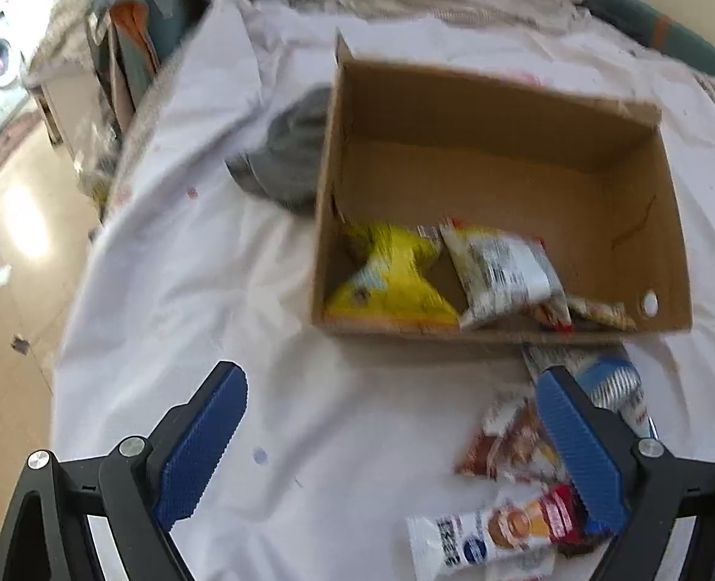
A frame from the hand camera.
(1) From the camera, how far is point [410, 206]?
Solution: about 31.6 centimeters
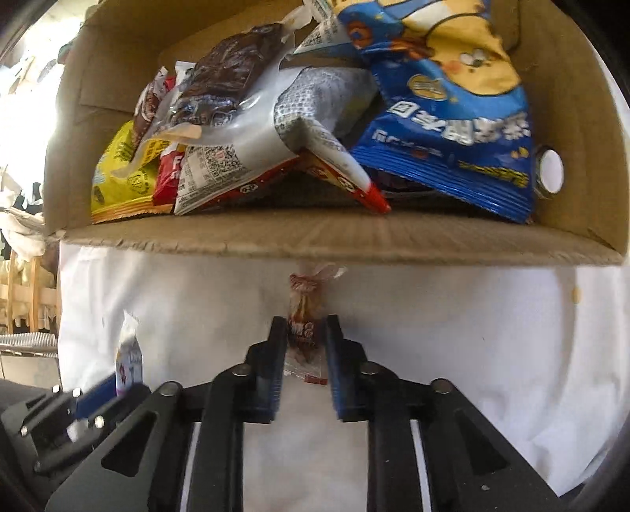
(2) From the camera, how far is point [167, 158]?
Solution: about 9.5 centimeters
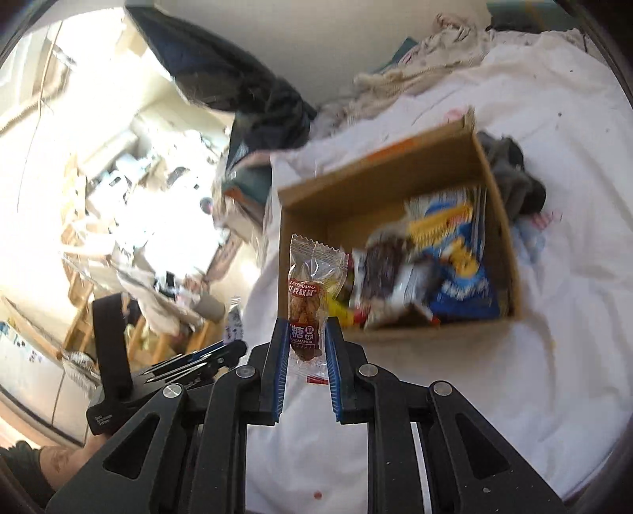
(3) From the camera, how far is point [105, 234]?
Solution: about 208.6 centimeters
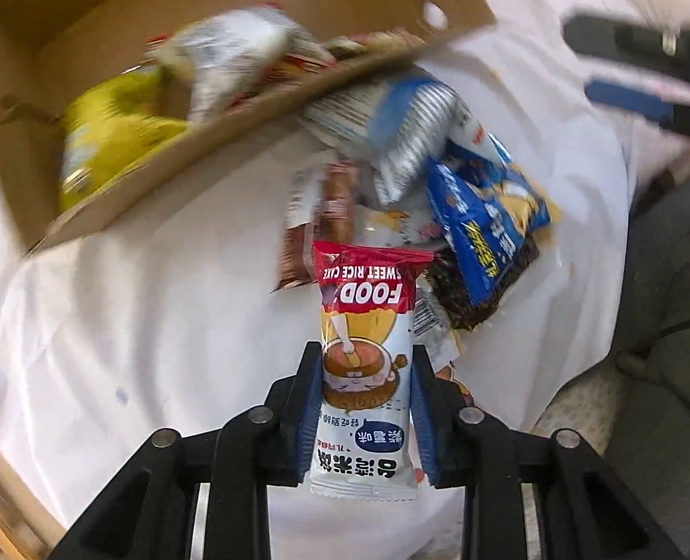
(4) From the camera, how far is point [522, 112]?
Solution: about 22.3 centimeters
